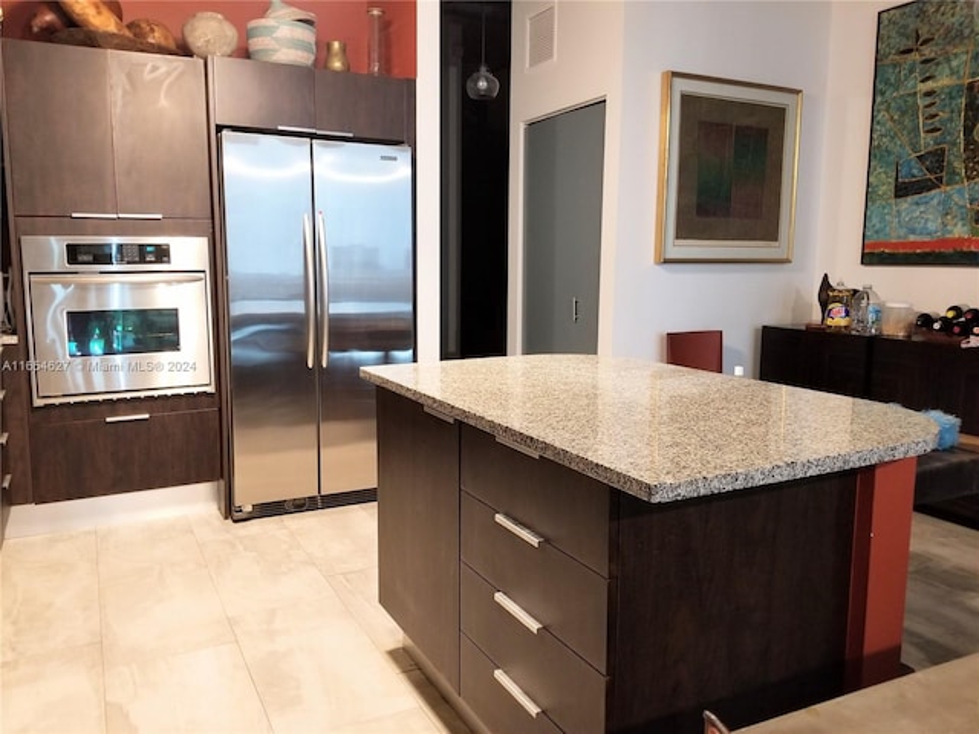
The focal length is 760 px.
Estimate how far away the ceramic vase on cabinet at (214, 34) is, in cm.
352.9
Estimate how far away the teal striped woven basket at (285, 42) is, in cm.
358.6
